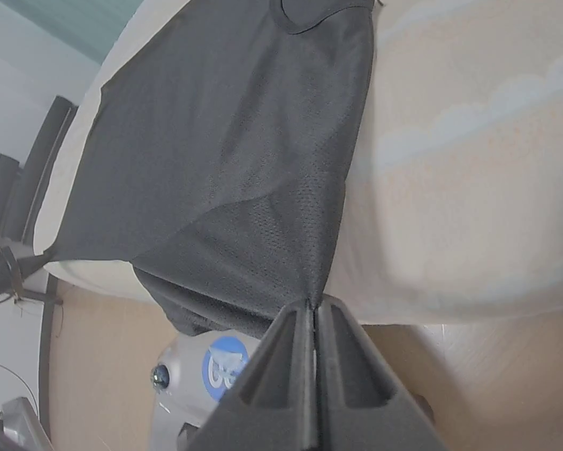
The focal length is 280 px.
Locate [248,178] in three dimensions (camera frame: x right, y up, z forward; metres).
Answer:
(-0.020, 0.027, 0.161)

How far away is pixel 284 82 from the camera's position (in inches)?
6.37

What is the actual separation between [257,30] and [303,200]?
17.2 centimetres

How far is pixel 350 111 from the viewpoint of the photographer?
125 millimetres

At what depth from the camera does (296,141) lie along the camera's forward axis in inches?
5.59

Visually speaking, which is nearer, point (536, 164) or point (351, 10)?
point (536, 164)

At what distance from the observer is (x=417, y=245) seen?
0.370ft

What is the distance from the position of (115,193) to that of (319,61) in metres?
0.292

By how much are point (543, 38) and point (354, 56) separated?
10.1 cm

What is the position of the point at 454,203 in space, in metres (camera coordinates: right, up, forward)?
(0.071, 0.006, 0.102)

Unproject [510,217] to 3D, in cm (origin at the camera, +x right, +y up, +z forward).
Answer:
(8.9, -0.2, 8.9)

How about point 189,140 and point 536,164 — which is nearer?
point 536,164

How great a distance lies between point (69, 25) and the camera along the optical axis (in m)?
1.576

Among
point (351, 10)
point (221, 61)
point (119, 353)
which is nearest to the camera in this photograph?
point (351, 10)

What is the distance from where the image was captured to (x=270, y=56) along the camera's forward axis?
6.95 inches

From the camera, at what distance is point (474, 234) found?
98mm

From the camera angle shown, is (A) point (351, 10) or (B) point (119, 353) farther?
(B) point (119, 353)

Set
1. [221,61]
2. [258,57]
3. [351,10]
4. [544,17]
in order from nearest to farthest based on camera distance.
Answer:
[544,17]
[351,10]
[258,57]
[221,61]

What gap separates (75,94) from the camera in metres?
1.933

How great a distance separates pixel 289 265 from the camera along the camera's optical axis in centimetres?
12.0

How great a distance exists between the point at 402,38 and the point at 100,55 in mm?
2868

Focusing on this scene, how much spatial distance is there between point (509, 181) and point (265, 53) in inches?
7.12

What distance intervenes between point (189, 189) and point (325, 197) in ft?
0.423
